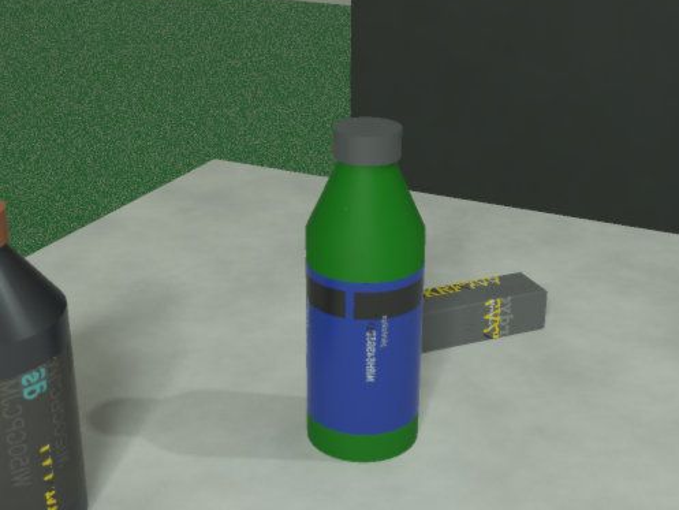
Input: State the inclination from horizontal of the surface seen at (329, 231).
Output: about 65°
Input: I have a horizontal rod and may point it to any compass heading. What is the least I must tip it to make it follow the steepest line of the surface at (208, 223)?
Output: about 0°
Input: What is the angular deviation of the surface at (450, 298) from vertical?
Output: about 90°
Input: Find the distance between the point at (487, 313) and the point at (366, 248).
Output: about 6.5 inches
